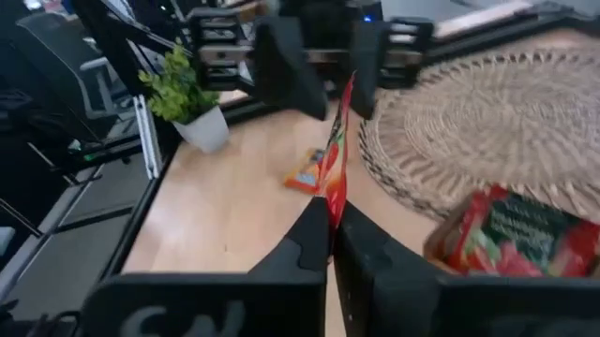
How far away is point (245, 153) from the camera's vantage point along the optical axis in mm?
502

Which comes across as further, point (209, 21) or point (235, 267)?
point (235, 267)

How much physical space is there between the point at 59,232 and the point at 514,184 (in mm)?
2581

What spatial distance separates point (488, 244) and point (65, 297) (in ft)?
6.549

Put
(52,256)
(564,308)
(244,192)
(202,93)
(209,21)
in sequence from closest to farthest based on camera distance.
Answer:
(564,308) < (209,21) < (244,192) < (202,93) < (52,256)

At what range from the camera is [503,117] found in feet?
1.226

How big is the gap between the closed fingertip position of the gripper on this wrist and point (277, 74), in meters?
0.129

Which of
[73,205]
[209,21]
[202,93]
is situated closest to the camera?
[209,21]

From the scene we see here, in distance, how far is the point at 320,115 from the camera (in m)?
0.171

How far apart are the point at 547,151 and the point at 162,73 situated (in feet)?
1.661

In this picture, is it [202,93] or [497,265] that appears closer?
[497,265]

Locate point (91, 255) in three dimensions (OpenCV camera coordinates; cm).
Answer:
(-120.9, 50.8, 176.5)

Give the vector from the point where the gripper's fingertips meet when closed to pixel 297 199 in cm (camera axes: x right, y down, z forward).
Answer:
(-1.1, 2.0, 26.8)

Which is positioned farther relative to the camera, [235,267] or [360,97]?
[235,267]

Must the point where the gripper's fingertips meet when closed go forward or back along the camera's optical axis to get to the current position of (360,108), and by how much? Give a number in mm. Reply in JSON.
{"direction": "forward", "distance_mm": 73}

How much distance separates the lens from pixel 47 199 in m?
2.279

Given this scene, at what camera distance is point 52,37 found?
2.003 meters

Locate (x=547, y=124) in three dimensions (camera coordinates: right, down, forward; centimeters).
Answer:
(28.4, -5.0, 34.3)

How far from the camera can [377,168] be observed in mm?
368

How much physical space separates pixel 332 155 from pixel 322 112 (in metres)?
0.060

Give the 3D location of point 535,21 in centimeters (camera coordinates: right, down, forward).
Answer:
(40.7, -25.1, 51.7)

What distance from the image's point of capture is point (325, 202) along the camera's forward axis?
10.2cm

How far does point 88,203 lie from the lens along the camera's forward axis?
7.402ft

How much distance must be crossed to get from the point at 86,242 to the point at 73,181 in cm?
97.7

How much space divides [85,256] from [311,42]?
2.073m

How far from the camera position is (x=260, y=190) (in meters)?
0.414

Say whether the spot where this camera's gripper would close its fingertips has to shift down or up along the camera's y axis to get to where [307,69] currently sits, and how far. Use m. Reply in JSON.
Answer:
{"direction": "up", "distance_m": 0.078}
